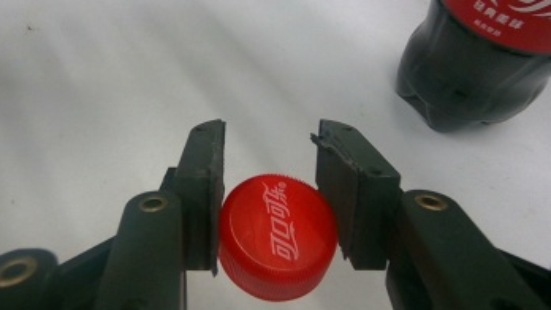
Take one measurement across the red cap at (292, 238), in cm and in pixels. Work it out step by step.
Actual size ≈ 2.7 cm
Edge pixels: (221, 235), (337, 240)
Apparent size = √((337 − 221)² + (240 − 235)²) = 116 px
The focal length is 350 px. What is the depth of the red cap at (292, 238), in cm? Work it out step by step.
Depth = focal length × actual size ÷ apparent size = 350 × 2.7 ÷ 116 = 8.1 cm
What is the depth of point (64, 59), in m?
0.224
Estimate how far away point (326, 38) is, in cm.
21.9
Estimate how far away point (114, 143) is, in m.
0.190
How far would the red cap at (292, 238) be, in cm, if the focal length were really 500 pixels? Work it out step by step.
Depth = focal length × actual size ÷ apparent size = 500 × 2.7 ÷ 116 = 11.6 cm
